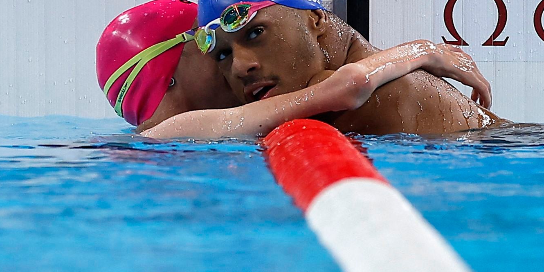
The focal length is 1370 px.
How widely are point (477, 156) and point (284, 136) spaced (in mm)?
505

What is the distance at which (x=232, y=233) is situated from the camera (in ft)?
6.36

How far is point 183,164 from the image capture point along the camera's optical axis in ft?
11.1

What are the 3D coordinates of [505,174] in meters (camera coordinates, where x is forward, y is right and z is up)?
(3.00, 0.51, -0.08)

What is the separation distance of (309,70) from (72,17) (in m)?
5.55

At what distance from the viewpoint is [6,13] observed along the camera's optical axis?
10.2 metres

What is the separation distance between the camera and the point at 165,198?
2467 mm

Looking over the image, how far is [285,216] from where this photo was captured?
217 cm

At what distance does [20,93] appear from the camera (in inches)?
405

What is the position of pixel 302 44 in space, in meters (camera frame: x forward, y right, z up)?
(4.97, 0.11, 0.33)

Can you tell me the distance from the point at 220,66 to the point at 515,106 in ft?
18.3

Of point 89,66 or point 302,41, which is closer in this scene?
point 302,41

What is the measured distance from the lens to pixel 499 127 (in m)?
5.21

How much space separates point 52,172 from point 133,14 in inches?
128

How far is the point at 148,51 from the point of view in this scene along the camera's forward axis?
242 inches

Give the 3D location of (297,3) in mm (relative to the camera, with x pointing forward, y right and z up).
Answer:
(5221, 97, 504)

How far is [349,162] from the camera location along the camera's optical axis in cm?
240

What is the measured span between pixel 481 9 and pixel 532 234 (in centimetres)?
840

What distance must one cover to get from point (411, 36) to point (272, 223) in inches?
326

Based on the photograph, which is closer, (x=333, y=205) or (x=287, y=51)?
(x=333, y=205)

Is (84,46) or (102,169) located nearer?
(102,169)

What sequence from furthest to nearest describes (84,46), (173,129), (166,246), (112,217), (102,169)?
1. (84,46)
2. (173,129)
3. (102,169)
4. (112,217)
5. (166,246)

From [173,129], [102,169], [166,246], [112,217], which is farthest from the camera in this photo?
[173,129]
